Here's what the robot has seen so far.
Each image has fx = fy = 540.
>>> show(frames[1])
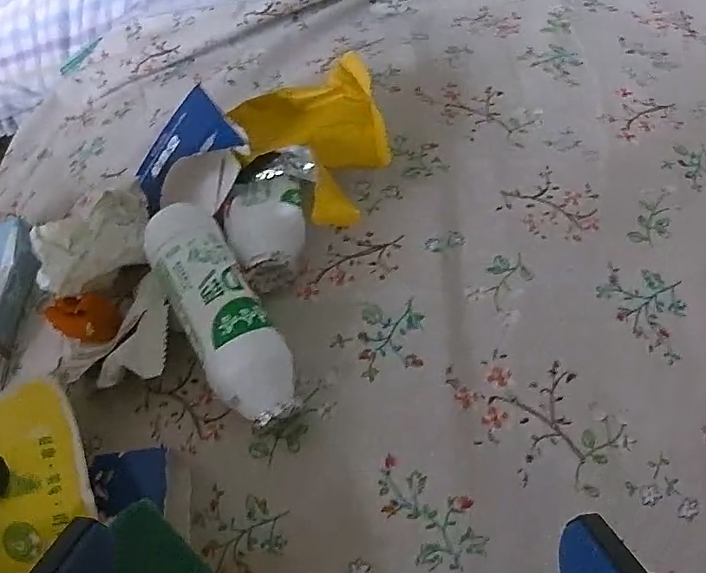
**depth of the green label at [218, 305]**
roughly 0.220m

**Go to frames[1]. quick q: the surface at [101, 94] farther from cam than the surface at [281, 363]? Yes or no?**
yes

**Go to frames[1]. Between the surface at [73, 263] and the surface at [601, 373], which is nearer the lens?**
the surface at [601, 373]

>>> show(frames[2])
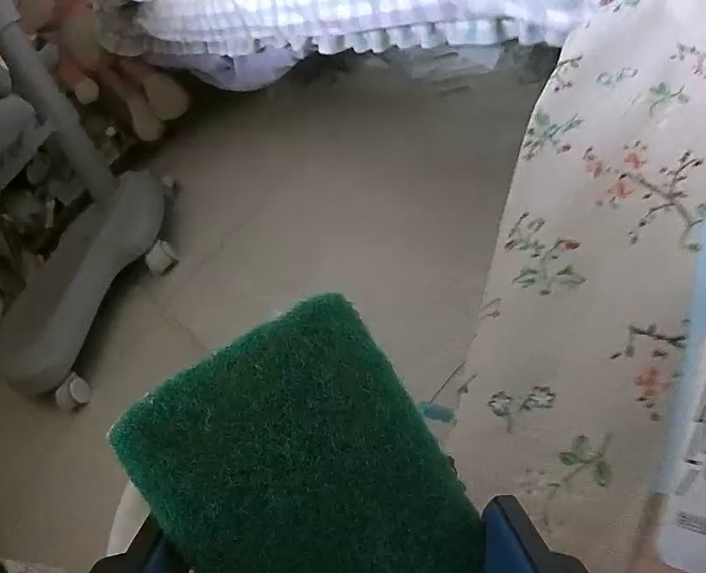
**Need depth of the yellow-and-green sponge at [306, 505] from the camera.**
roughly 0.096m

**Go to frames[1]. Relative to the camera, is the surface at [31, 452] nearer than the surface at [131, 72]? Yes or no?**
yes

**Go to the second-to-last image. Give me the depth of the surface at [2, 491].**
roughly 0.163m

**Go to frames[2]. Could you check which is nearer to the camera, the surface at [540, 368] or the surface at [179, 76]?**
the surface at [540, 368]

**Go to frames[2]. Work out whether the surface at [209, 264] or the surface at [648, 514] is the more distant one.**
the surface at [209, 264]

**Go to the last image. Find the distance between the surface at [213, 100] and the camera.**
roughly 1.488m

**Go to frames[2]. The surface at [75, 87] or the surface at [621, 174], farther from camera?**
the surface at [75, 87]

